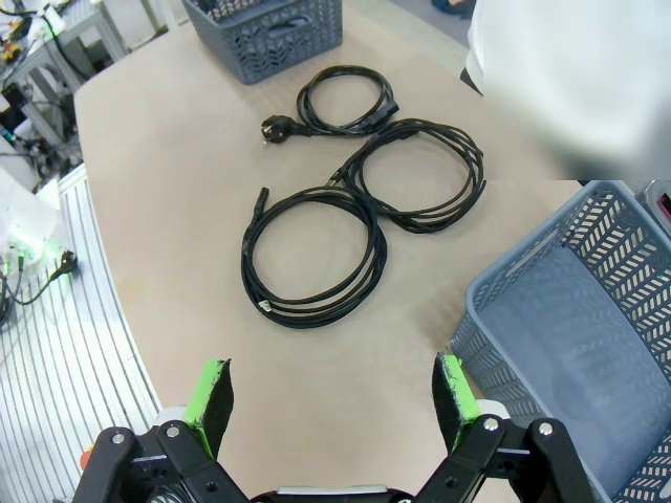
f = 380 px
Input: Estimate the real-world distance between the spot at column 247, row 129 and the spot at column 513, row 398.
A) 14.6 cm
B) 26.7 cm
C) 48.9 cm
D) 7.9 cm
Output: C
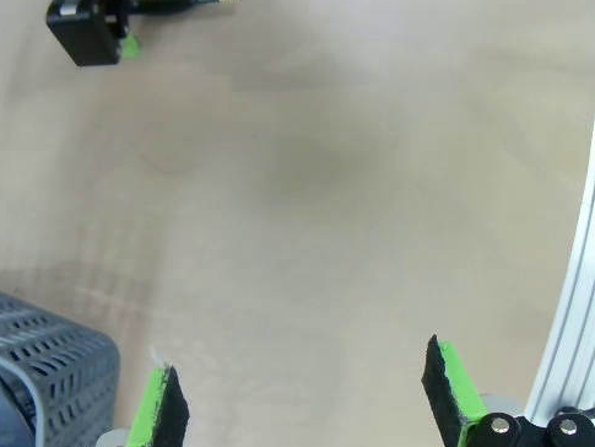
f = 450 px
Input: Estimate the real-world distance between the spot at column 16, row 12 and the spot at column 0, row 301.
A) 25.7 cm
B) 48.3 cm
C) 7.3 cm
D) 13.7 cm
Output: A
